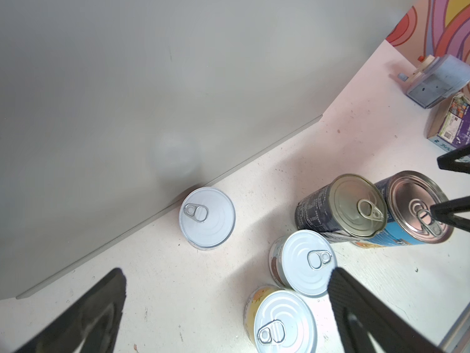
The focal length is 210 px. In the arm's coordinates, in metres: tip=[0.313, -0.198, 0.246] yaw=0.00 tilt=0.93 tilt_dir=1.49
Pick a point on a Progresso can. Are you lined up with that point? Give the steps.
Progresso can: at (343, 211)
Where the gripper would land, going straight down: (207, 276)
Offset right in the picture ~ 0.155 m
Offset up in the picture ~ 0.064 m
Picture right, in the arm's axes = (cos(yaw), sin(yaw)) = (cos(0.00), sin(0.00)) = (1.000, 0.000)
Picture up, in the arm's axes = (-sin(yaw), cos(yaw)) = (0.000, 1.000)
Move = offset right * picture right + offset up * picture up = 0.155 * (1.000, 0.000) + 0.064 * (0.000, 1.000) = (0.155, 0.064) m
New position = tip + move = (0.313, -0.198) + (0.155, 0.064) = (0.468, -0.134) m
Distance to move = sqrt(0.155**2 + 0.064**2) = 0.168 m
Lined up (within 0.02 m)? 0.168 >= 0.02, so no
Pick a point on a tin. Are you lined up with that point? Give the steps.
Tin: at (303, 263)
Where the gripper would land, going straight down: (207, 276)
Offset right in the picture ~ 0.120 m
Offset up in the picture ~ 0.012 m
Picture right, in the arm's axes = (cos(yaw), sin(yaw)) = (cos(0.00), sin(0.00)) = (1.000, 0.000)
Picture up, in the arm's axes = (-sin(yaw), cos(yaw)) = (0.000, 1.000)
Move = offset right * picture right + offset up * picture up = 0.120 * (1.000, 0.000) + 0.012 * (0.000, 1.000) = (0.120, 0.012) m
New position = tip + move = (0.313, -0.198) + (0.120, 0.012) = (0.433, -0.186) m
Distance to move = sqrt(0.120**2 + 0.012**2) = 0.121 m
Lined up (within 0.02 m)? 0.121 >= 0.02, so no
